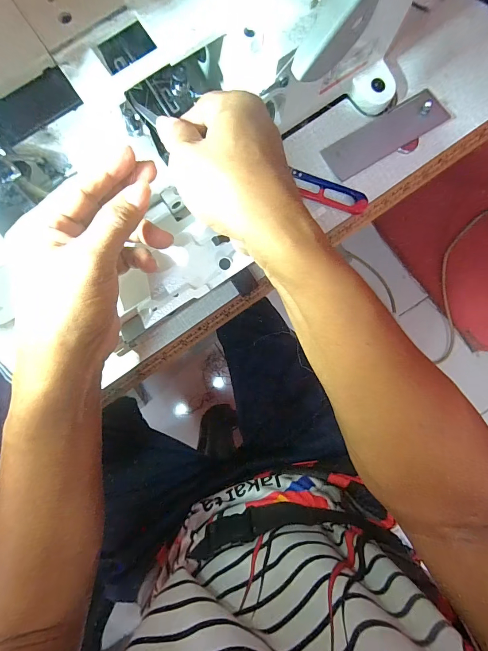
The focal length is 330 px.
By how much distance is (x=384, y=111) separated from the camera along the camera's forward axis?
0.330 meters

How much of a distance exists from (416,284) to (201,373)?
0.741 meters

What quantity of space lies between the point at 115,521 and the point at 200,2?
1.790 ft

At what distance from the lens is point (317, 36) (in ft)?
0.672

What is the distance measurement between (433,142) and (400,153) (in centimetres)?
3.4

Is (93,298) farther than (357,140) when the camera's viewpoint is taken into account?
No

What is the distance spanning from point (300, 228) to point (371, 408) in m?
0.117

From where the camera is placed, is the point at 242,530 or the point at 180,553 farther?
the point at 180,553

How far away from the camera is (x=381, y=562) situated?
263mm

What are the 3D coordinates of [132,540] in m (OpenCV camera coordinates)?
(-0.149, 0.286, 0.442)

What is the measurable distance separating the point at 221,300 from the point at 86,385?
0.146 m

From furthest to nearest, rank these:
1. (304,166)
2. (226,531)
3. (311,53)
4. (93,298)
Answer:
(226,531) → (304,166) → (311,53) → (93,298)

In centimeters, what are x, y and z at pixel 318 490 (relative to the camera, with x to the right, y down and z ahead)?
(8.8, 19.5, 39.1)

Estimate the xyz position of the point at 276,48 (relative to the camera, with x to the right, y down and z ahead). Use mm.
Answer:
(22, -190, 227)

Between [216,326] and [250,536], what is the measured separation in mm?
218

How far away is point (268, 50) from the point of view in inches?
8.98

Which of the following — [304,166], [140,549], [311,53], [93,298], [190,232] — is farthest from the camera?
[140,549]

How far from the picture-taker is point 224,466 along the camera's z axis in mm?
519

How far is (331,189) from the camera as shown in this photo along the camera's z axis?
321mm

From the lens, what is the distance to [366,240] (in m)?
1.061

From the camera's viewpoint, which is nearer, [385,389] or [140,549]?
[385,389]

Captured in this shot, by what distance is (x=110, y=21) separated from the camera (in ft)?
0.720

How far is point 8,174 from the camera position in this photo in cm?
22.3
